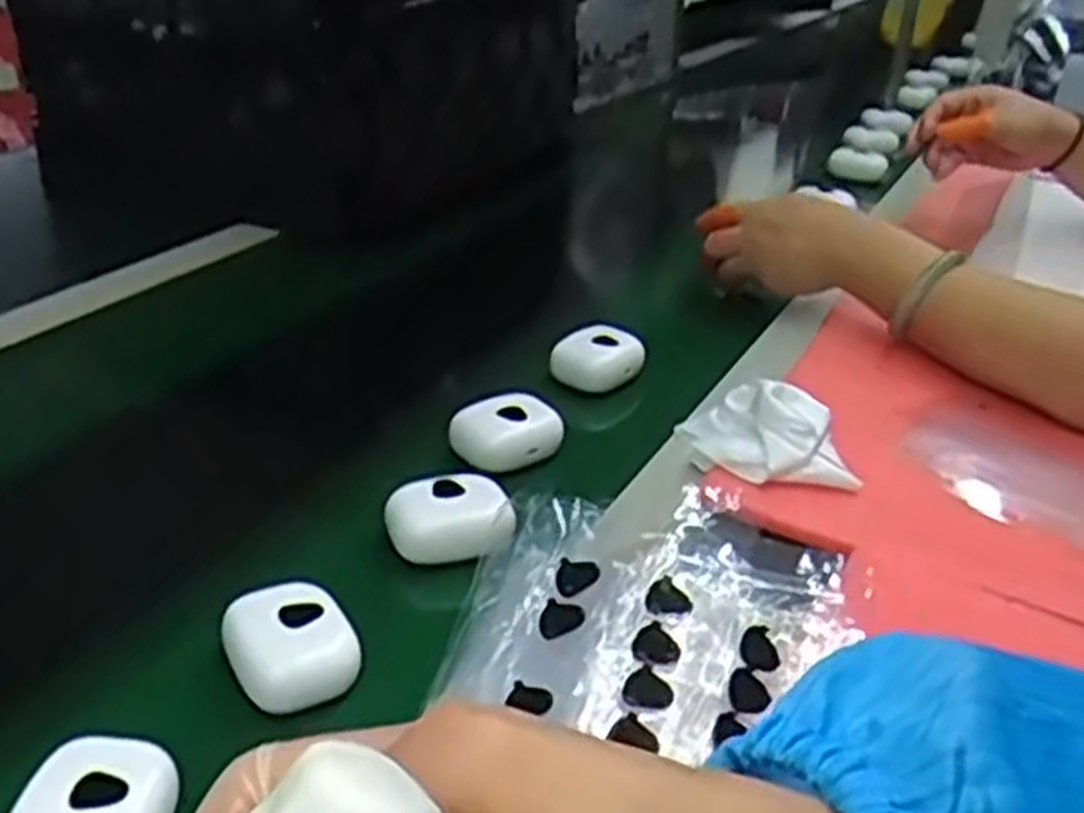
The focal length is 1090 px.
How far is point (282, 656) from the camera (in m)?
0.423
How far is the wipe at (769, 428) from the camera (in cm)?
57.5
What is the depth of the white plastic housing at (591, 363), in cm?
66.5
